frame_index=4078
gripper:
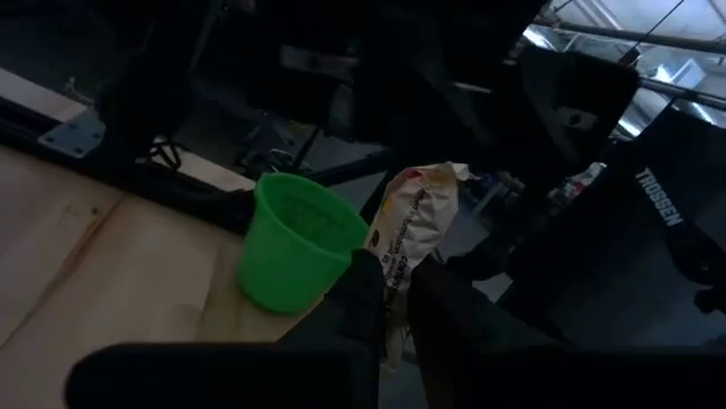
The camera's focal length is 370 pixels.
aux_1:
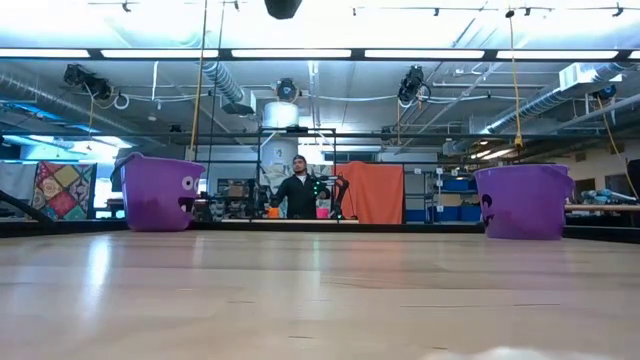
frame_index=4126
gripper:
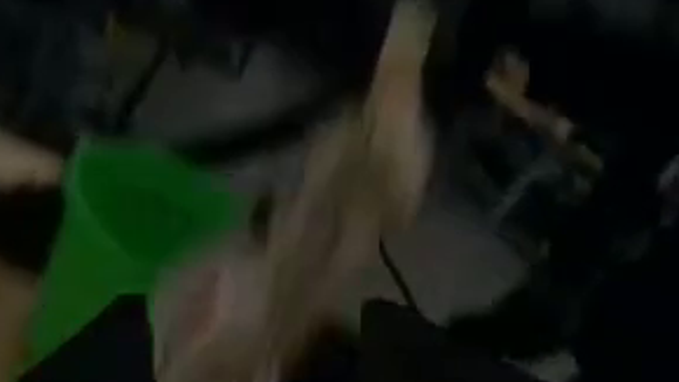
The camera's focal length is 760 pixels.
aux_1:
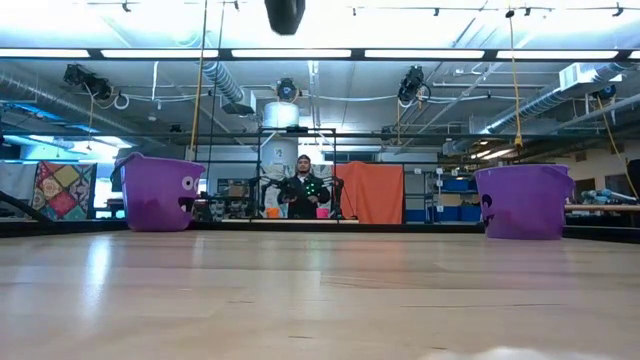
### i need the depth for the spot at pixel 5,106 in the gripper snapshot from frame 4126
Somewhere near 2.43 metres.

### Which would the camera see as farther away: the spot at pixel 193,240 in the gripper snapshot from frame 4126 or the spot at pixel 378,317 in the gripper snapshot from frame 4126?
The spot at pixel 193,240 in the gripper snapshot from frame 4126 is farther.

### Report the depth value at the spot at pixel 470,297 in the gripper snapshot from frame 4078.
About 0.08 metres.

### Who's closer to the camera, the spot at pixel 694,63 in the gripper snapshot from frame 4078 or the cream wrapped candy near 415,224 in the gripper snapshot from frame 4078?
That's the cream wrapped candy near 415,224 in the gripper snapshot from frame 4078.

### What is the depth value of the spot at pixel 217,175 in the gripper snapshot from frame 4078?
About 0.65 metres from the camera.

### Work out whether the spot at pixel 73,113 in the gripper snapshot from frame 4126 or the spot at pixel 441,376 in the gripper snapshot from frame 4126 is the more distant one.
I'd go with the spot at pixel 73,113 in the gripper snapshot from frame 4126.

